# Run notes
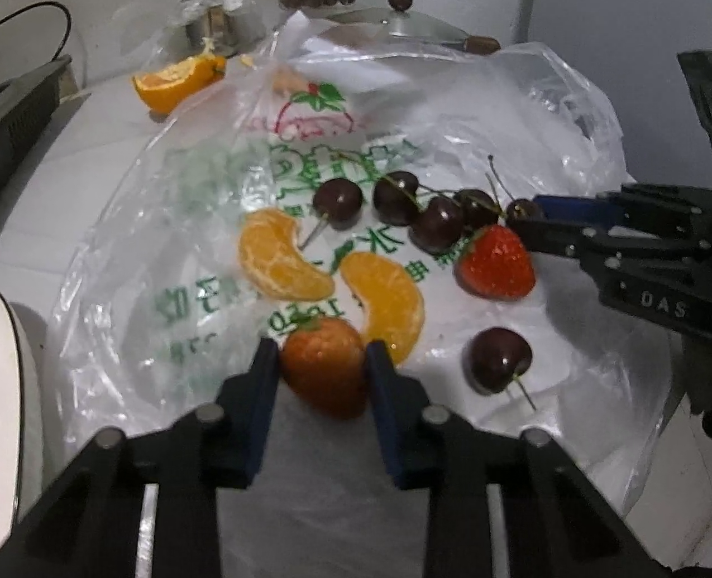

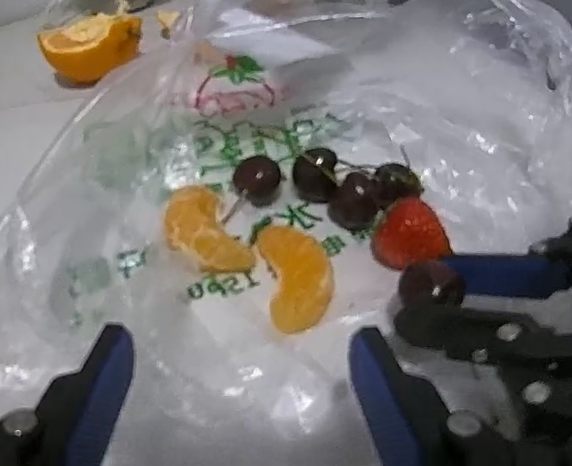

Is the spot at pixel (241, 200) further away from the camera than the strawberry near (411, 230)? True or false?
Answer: true
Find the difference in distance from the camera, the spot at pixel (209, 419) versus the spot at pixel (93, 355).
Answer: 0.065 m
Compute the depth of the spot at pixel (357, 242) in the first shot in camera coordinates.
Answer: 0.181 m
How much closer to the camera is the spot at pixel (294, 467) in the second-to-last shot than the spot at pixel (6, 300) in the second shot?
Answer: 0.070 m
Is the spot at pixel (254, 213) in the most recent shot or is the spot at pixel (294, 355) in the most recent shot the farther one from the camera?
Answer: the spot at pixel (254, 213) in the most recent shot
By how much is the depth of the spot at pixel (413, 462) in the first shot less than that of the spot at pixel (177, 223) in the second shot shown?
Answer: 0.138 m
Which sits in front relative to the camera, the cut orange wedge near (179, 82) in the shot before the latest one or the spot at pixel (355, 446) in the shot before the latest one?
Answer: the spot at pixel (355, 446) in the shot before the latest one
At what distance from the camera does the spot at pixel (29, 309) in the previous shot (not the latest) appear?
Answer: 0.133 m
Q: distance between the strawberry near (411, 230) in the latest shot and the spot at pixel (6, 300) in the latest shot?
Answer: 0.193 m
